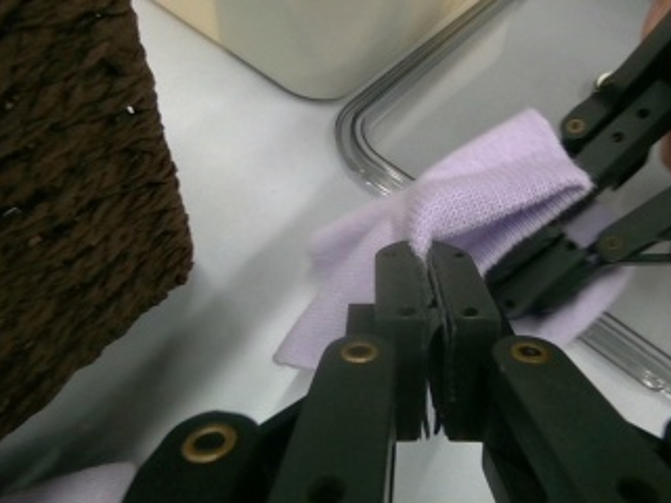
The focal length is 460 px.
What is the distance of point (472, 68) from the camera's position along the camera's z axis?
0.236 metres

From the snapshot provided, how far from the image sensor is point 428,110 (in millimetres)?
215

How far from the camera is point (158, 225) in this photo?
0.125 meters

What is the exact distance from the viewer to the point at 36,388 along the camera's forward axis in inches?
4.76

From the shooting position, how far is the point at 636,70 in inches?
5.45

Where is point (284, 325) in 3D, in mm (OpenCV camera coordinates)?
(-17, 25, 154)

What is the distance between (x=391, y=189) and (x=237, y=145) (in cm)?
6.5

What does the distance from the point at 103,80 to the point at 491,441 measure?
89 millimetres

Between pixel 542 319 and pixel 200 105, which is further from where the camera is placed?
pixel 200 105

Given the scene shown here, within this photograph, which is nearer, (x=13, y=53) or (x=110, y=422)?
(x=13, y=53)

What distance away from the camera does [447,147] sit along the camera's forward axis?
206 millimetres

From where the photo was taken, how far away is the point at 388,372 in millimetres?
63

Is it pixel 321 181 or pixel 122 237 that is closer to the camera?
pixel 122 237

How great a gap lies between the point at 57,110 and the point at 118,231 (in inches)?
1.64

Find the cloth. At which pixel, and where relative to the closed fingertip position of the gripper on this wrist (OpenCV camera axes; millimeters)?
(487, 198), offset (17, -21, -4)

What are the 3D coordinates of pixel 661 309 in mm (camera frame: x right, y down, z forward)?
(134, 24, 175)

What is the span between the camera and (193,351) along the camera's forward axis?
0.146 meters

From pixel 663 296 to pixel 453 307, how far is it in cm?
15.8
